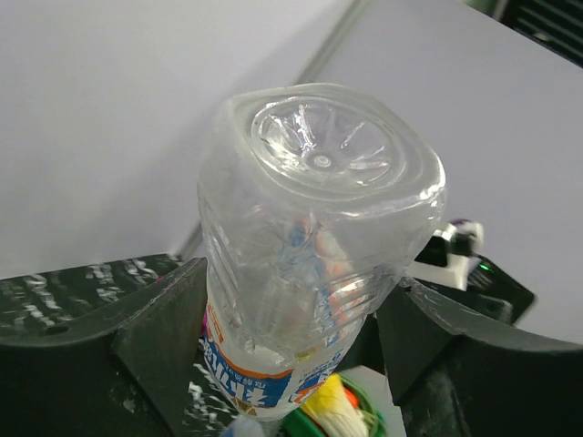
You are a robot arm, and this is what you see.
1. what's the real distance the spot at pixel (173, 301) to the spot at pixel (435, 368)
0.074 meters.
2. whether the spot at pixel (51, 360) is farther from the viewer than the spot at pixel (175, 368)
No.
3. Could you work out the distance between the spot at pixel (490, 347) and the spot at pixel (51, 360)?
0.072 meters.
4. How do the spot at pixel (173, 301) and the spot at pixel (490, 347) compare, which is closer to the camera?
The spot at pixel (490, 347).
